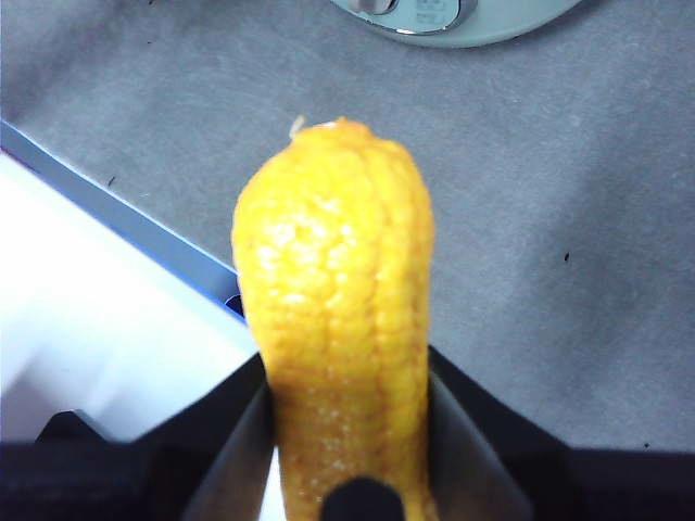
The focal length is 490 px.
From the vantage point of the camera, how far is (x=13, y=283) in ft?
1.298

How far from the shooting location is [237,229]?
0.097m

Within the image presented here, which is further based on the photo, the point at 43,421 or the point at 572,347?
the point at 43,421

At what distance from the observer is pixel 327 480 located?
0.331 feet

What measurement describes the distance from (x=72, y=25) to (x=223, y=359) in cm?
32.6

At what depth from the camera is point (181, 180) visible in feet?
1.273

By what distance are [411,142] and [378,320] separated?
0.940 feet

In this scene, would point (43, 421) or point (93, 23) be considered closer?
point (43, 421)

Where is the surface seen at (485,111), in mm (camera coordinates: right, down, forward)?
(94, -107, 354)

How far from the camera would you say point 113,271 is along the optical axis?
0.386 metres

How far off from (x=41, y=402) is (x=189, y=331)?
0.416ft

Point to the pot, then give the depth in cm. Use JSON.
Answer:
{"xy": [456, 22], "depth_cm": 30.2}

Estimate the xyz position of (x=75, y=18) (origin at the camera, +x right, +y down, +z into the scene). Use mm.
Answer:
(-247, -212, 431)

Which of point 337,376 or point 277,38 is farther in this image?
point 277,38

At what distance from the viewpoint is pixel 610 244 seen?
32.5 centimetres

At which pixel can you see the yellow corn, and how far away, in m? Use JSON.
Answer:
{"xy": [337, 315], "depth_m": 0.092}

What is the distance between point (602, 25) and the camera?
13.75 inches

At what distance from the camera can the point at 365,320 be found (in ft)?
0.304

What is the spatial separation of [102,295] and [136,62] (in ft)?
0.646
